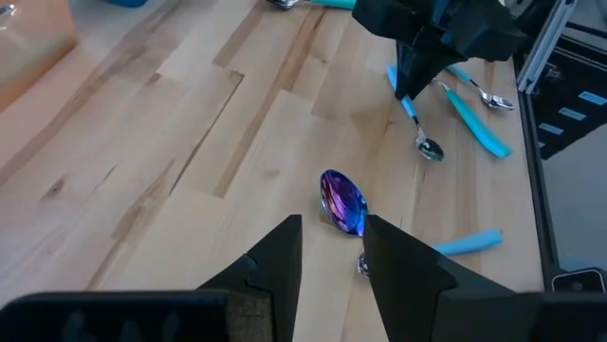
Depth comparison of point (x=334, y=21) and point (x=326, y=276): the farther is point (x=334, y=21).
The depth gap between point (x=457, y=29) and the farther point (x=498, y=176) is 6.5 cm.
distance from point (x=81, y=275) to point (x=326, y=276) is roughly 18.8 cm
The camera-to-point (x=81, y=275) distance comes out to 22.5 cm.
